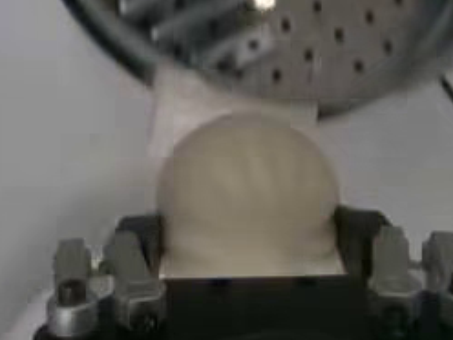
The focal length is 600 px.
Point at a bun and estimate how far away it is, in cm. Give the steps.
Pixel: (245, 187)
Edge pixels: (159, 198), (338, 193)
Size in pixels = √((338 − 159)² + (198 − 193)²) = 179 px
True size ≈ 7.0 cm
Depth = focal length × true size / size in pixels = 600 × 7.0 / 179 = 23.5 cm
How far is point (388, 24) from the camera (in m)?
0.388
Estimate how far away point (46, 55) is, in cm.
49.2
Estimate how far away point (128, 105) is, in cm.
49.9
